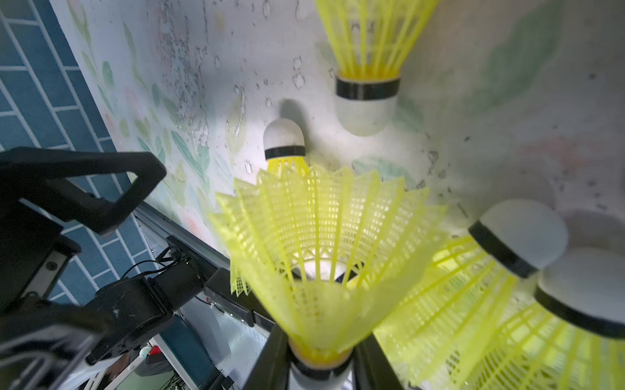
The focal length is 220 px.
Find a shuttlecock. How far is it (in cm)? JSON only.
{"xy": [283, 137], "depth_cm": 13.3}
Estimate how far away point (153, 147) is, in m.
0.313
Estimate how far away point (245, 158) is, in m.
0.199
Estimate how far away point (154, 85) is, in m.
0.243
